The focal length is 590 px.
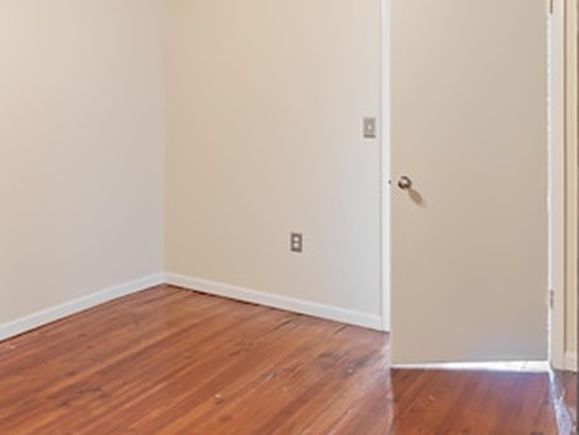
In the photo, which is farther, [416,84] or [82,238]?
[82,238]

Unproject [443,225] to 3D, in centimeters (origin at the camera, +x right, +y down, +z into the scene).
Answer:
(74, 3, 308)

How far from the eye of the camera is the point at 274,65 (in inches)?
145

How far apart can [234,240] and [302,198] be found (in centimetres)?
60

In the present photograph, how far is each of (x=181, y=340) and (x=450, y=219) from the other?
1551mm

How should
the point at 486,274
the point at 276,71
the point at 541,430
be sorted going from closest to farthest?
the point at 541,430
the point at 486,274
the point at 276,71

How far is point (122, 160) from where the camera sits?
3.86 meters

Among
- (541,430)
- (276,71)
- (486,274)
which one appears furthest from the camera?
(276,71)

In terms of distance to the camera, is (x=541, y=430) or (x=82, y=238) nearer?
(x=541, y=430)

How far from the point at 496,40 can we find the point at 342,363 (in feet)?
5.69

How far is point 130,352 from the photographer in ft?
10.2

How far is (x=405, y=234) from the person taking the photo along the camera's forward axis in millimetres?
3090

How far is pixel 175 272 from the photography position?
4.28 meters

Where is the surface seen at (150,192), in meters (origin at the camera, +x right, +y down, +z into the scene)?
(-0.99, -0.18, 4.12)

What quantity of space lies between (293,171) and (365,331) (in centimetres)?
103

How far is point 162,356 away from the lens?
10.1 feet

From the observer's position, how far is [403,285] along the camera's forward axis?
122 inches

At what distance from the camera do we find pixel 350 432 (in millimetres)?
2450

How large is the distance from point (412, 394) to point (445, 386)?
7.6 inches

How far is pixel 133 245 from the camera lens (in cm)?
403

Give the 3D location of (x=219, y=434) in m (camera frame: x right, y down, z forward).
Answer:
(-0.28, 0.83, 2.38)

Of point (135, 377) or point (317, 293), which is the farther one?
point (317, 293)

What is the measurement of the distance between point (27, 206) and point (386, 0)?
7.60 ft
